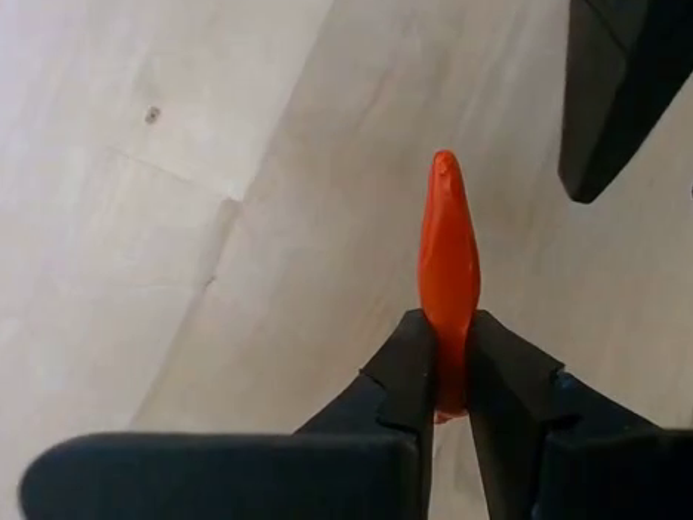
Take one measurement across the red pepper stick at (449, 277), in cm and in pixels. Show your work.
Physical size ≈ 5.4 cm
Edges: (449, 150), (449, 418)
Size in the image = 418 - 150 = 268 px
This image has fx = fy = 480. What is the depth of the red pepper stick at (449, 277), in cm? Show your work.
Depth = focal length * physical size / size in the image = 480 * 5.4 / 268 = 9.7 cm
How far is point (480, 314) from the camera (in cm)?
10.5
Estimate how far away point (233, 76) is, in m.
0.161
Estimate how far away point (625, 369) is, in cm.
18.3
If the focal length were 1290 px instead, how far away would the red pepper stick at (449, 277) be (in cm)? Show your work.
Depth = focal length * physical size / size in the image = 1290 * 5.4 / 268 = 26.0 cm
